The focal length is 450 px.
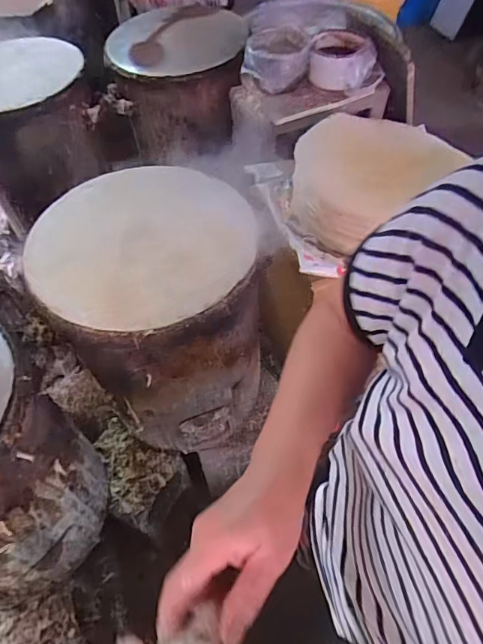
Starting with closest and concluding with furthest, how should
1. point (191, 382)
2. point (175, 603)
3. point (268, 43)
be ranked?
1. point (175, 603)
2. point (191, 382)
3. point (268, 43)

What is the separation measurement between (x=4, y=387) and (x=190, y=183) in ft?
1.427

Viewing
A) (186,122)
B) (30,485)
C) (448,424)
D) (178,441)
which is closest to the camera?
(448,424)

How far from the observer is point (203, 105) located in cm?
122.8

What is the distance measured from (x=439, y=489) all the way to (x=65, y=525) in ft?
2.367

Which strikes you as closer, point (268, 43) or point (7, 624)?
point (7, 624)

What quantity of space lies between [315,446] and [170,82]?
1053 millimetres

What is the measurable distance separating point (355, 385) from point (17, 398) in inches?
17.43

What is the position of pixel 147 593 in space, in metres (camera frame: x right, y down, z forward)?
(-0.258, 0.744, 1.258)

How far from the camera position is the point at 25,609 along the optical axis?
881 millimetres

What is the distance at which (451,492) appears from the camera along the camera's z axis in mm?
255

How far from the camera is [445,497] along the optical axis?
0.852 ft

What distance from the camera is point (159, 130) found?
1303 mm

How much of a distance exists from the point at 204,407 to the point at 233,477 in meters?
0.432

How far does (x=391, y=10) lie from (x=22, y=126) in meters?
1.415

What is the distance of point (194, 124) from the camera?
1258 mm

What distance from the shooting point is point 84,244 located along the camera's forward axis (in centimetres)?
72.7

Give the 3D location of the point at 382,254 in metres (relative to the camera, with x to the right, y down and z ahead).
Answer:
(0.109, -0.052, 0.349)

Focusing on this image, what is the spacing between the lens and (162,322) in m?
0.648

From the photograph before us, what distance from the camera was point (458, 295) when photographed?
0.877ft

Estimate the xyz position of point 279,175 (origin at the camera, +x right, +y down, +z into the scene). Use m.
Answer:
(0.095, -0.369, 1.134)

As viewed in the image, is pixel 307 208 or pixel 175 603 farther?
pixel 307 208

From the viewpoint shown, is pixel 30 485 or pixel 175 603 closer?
pixel 175 603
